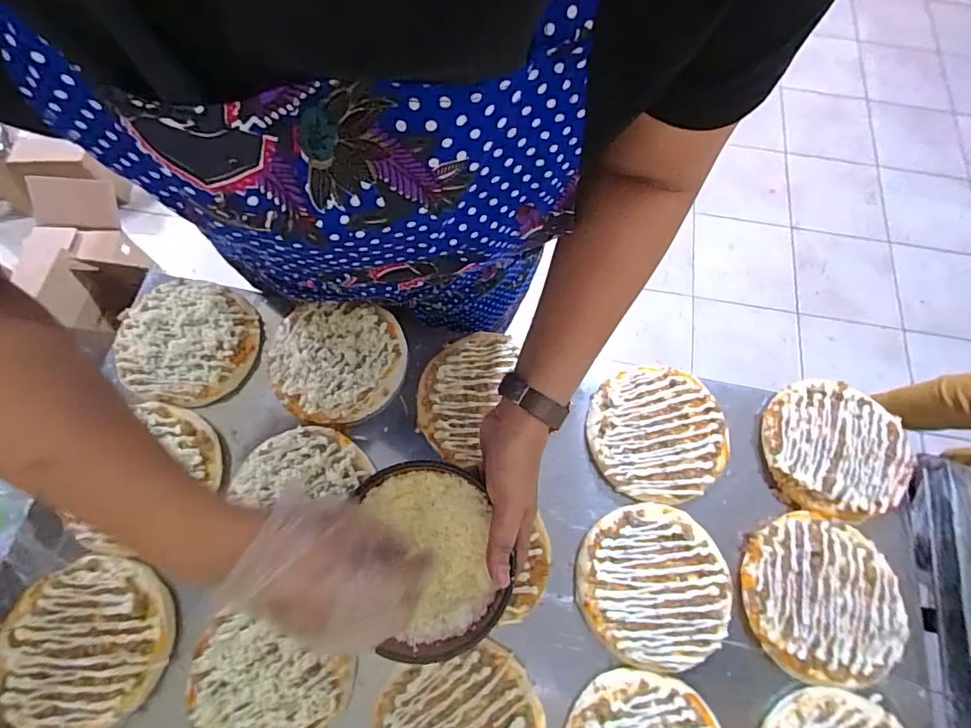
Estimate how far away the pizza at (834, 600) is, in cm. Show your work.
Edge pixels: (812, 513), (813, 684)
True size ≈ 17.0 cm
Apparent size = √((813 - 812)² + (684 - 513)²) = 171 px
Focal length ≈ 490 px
Distance = focal length × true size / apparent size = 490 × 17.0 / 171 = 48.7 cm
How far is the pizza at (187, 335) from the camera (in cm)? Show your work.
Edge pixels: (113, 343), (264, 343)
True size ≈ 16.9 cm
Apparent size = 264 - 113 = 151 px
Distance = focal length × true size / apparent size = 490 × 16.9 / 151 = 54.8 cm
